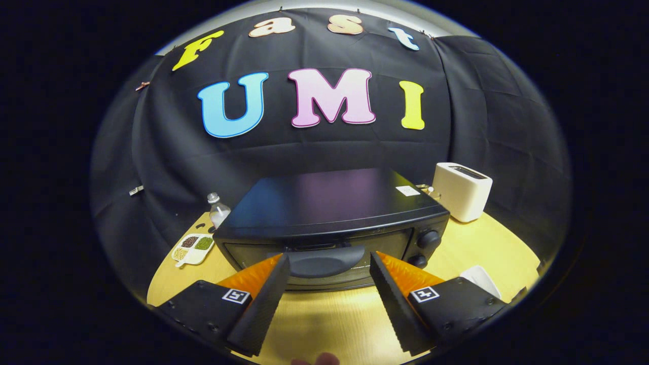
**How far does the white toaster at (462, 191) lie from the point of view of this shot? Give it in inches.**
14.8 inches

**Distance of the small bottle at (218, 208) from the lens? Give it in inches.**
12.6 inches

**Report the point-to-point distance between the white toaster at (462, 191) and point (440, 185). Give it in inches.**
4.6 inches

